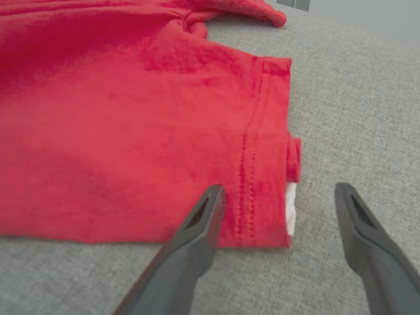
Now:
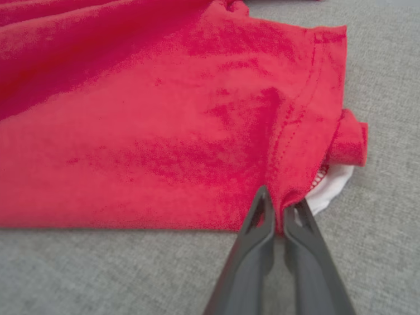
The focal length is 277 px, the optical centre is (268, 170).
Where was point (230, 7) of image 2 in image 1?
[190, 28]
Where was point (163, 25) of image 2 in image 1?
[122, 42]
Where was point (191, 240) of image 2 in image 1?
[128, 254]
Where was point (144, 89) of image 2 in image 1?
[96, 104]
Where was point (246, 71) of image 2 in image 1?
[198, 93]
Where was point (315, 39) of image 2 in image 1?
[263, 69]
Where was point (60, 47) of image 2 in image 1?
[13, 57]
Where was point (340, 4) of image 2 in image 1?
[297, 33]
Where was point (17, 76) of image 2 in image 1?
out of view
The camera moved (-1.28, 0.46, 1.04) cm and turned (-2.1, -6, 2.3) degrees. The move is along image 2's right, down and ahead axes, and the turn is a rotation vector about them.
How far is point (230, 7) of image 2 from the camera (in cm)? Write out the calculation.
Same point in image 1: (190, 28)
Lens distortion: small
Without the rotation = (190, 28) rotated by (2.1, 6, -2.3) degrees = (214, 21)
Parallax in x = 214 - 230 = -16 px
Pixels from centre = 214 - 268 = -54 px
Depth = (focal length * move right - pixels from centre * move ahead) / parallax = (277 * (-1.28) - (-54) * 1.04) / (-16) = (-354.56 - (-56.16)) / (-16) = -298.4 / (-16) = 18.6 cm
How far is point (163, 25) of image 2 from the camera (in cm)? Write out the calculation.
Same point in image 1: (122, 42)
Lens distortion: small
Without the rotation = (122, 42) rotated by (2.1, 6, -2.3) degrees = (150, 41)
Parallax in y = 41 - 25 = 16 px
Pixels from centre = 41 - 170 = -129 px
Depth = (focal length * move down - pixels from centre * move ahead) / parallax = (277 * 0.46 - (-129) * 1.04) / 16 = (127.42 - (-134.16)) / 16 = 261.58 / 16 = 16.3 cm
